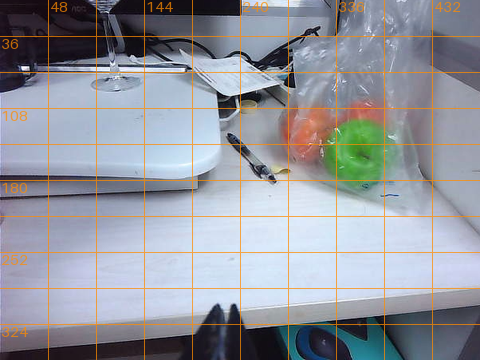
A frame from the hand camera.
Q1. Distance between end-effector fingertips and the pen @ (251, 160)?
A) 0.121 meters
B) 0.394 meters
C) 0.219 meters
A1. B) 0.394 meters

